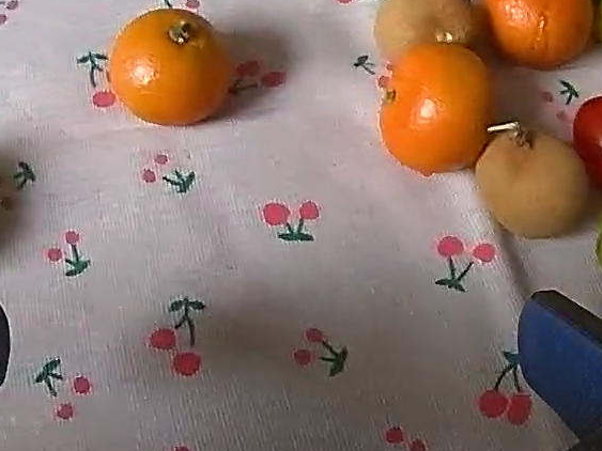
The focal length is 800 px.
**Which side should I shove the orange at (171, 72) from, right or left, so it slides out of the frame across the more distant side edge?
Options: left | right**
left

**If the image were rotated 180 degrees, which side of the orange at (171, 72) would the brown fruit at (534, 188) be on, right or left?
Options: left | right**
left

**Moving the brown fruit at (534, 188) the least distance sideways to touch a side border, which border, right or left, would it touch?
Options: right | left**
right

